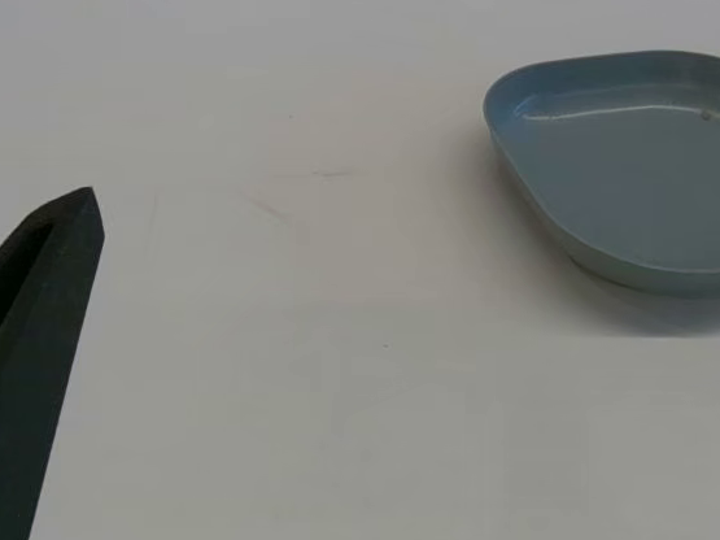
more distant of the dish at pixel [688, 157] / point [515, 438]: the dish at pixel [688, 157]
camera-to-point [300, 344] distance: 26.6 cm
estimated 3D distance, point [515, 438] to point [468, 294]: 5.9 cm
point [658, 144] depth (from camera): 34.4 cm
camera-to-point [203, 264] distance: 29.3 cm
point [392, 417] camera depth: 24.5 cm
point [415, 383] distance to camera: 25.5 cm
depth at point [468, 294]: 28.3 cm
